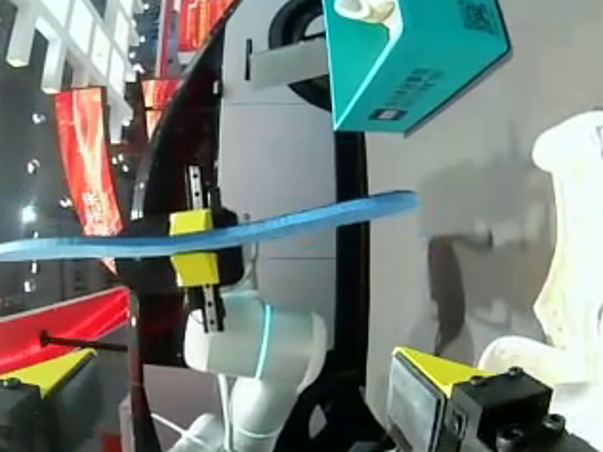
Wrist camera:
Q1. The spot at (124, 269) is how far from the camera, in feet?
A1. 1.1

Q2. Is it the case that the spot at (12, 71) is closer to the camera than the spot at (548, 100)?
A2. Nope

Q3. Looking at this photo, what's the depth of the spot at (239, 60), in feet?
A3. 8.9

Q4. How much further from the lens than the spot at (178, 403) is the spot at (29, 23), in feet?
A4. 7.9

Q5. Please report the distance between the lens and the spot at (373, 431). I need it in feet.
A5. 8.2

